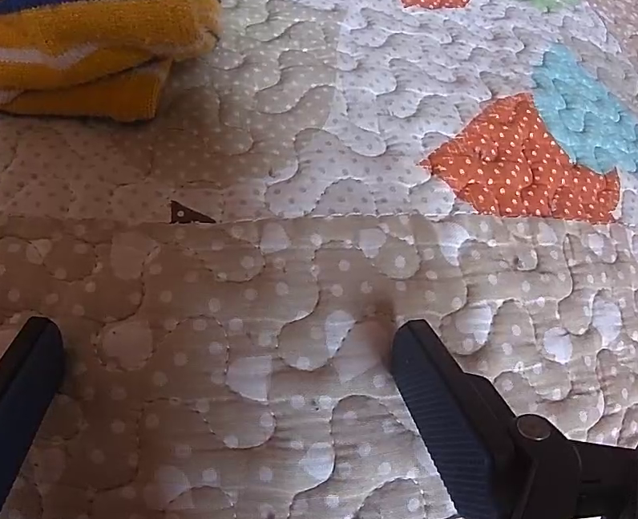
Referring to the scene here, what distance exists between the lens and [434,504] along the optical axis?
0.114 meters

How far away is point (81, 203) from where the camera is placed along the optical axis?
132 mm

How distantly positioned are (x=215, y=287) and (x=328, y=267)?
3.2cm

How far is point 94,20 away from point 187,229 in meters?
0.065

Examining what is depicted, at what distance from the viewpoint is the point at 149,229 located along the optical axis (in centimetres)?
13.4

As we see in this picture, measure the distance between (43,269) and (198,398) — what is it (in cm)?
5.5

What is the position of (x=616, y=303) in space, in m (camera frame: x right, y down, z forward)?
(0.111, 0.020, 0.157)

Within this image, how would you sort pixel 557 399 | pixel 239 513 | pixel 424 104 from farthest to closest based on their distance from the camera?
pixel 424 104, pixel 557 399, pixel 239 513

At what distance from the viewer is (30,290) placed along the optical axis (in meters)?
0.116

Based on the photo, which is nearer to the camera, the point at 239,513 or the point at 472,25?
the point at 239,513

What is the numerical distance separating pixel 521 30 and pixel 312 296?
0.208 metres

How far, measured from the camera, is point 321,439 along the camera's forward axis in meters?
0.116

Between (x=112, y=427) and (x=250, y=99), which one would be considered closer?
(x=112, y=427)

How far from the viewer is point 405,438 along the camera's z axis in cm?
12.0

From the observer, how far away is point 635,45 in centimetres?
27.5

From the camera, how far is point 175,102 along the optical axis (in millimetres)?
161

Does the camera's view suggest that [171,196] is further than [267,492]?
Yes

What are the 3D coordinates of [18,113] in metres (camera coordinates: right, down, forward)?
(-0.101, -0.048, 0.138)

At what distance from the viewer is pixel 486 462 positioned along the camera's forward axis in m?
0.076

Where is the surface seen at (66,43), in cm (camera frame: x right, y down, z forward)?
(-7.0, -6.0, 11.5)

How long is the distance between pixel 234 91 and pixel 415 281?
0.092 m

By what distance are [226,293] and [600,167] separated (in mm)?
171

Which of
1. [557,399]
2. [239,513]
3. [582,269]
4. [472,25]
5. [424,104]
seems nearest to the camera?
[239,513]
